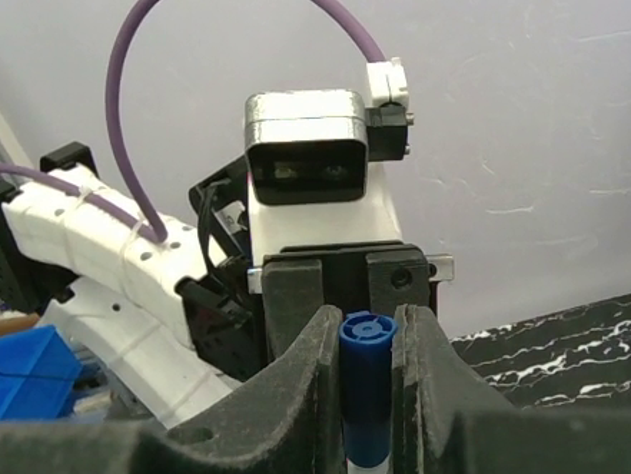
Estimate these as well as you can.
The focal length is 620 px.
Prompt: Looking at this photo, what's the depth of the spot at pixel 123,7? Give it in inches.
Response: 27.1 inches

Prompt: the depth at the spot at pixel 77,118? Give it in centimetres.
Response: 74.9 centimetres

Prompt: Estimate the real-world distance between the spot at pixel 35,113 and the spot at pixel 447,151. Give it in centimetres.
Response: 47.1 centimetres

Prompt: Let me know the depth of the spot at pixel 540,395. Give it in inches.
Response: 25.9 inches

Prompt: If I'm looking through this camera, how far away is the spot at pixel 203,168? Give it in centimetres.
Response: 76.5 centimetres

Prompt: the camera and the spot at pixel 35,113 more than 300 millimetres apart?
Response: yes

